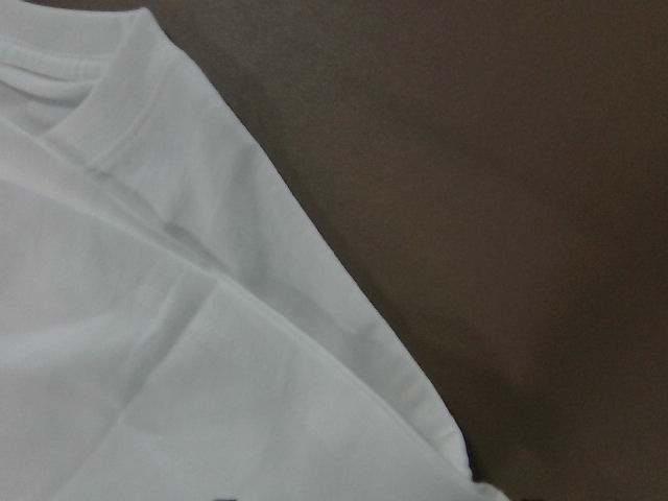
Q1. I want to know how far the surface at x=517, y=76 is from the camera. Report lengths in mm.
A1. It's about 162 mm away.

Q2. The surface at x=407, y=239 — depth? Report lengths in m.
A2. It's about 0.167 m away.

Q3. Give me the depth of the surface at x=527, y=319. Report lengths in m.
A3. Looks like 0.159 m.

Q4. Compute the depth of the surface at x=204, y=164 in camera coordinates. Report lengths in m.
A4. Roughly 0.181 m.

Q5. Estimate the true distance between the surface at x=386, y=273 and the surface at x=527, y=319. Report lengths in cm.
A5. Around 4.9 cm.

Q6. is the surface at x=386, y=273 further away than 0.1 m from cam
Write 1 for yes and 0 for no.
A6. 1

